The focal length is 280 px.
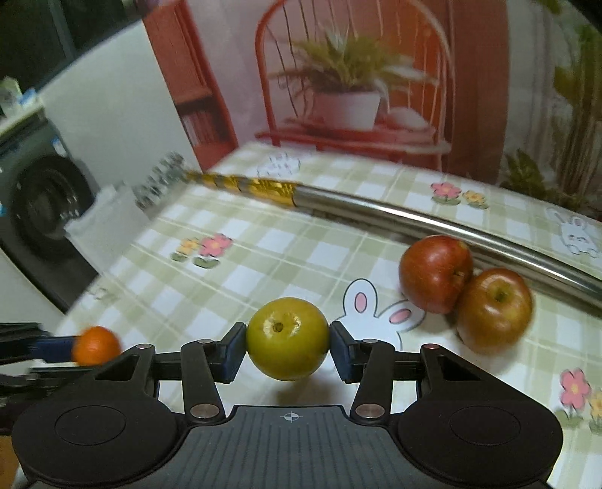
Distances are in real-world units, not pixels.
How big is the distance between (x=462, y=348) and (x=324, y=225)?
0.641 ft

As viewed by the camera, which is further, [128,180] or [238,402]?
[128,180]

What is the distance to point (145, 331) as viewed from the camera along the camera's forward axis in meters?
0.269

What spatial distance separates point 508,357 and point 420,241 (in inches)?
4.91

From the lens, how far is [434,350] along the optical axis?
8.4 centimetres

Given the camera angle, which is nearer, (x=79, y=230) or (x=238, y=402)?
(x=238, y=402)

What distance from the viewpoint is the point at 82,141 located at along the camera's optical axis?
40.18 inches

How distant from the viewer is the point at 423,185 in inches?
13.18

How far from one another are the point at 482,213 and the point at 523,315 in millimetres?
182

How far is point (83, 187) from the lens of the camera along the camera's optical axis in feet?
3.550

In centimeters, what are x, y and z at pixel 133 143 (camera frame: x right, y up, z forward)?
(-73.4, 57.4, 109.5)

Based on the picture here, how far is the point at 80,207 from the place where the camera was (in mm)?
1070

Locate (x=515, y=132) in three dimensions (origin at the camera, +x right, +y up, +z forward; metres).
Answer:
(0.423, 0.248, 0.357)

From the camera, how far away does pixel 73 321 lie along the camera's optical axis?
1.013 feet

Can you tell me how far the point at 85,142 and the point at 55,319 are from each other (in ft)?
2.798

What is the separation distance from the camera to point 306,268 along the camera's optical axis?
0.915 feet

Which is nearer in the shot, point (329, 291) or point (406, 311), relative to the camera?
point (406, 311)

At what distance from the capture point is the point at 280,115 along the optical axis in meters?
0.604

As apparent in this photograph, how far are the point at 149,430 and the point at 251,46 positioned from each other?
0.675 metres

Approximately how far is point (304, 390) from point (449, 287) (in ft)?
0.430

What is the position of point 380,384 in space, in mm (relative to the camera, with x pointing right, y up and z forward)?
(25, -32, 70)

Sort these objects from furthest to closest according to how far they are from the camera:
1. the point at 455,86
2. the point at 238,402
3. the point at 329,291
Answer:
the point at 455,86 → the point at 329,291 → the point at 238,402

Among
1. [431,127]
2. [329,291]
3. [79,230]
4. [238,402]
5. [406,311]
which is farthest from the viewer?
[79,230]
